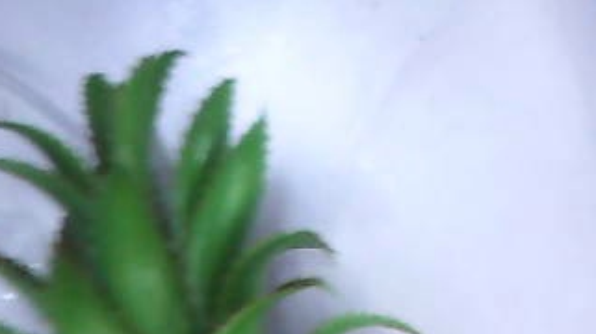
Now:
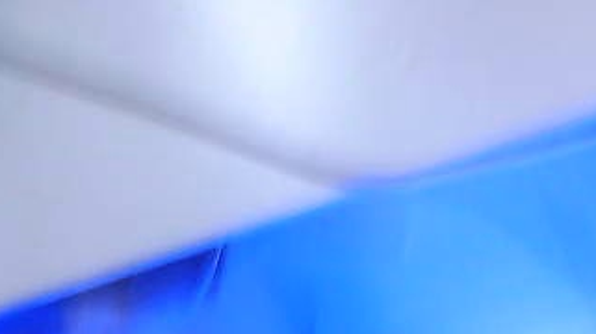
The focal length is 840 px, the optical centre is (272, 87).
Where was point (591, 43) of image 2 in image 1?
out of view
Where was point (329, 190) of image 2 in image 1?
out of view
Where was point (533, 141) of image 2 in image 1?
out of view
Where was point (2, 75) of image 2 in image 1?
out of view
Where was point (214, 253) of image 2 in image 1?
out of view
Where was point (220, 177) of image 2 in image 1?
out of view
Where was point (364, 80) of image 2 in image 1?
out of view
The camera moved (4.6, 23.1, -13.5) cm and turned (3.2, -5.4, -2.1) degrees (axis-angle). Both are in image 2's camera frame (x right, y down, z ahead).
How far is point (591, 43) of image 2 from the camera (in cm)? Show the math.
Match in image 1: out of view, so can't triangulate
Estimated depth ≈ 32.8 cm
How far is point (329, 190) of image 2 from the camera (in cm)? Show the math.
Match in image 1: out of view, so can't triangulate
Estimated depth ≈ 32.9 cm
